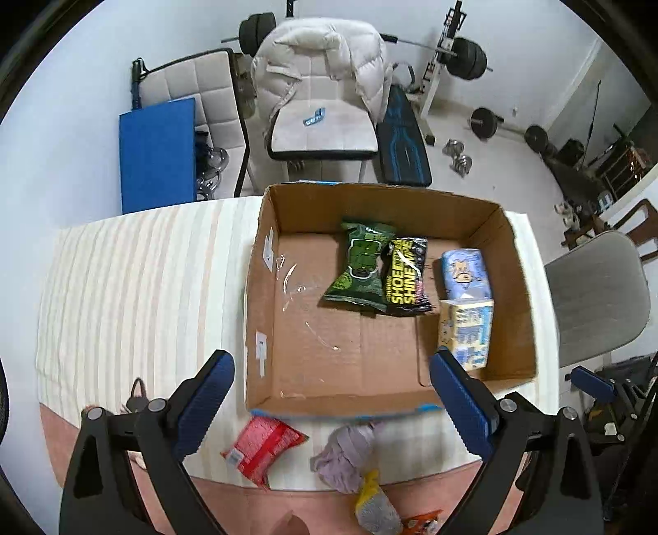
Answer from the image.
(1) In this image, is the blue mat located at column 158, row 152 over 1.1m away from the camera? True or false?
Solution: false
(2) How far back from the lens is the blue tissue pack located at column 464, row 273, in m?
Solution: 0.319m
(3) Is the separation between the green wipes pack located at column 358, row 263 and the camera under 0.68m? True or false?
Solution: true
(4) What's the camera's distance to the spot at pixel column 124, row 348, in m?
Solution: 0.295m
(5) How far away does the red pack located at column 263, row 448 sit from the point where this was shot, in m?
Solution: 0.250m
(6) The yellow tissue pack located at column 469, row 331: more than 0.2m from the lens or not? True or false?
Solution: true
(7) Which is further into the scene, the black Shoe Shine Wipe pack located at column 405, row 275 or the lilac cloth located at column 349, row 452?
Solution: the black Shoe Shine Wipe pack
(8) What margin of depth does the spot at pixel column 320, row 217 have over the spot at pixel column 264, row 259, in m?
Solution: 0.051m
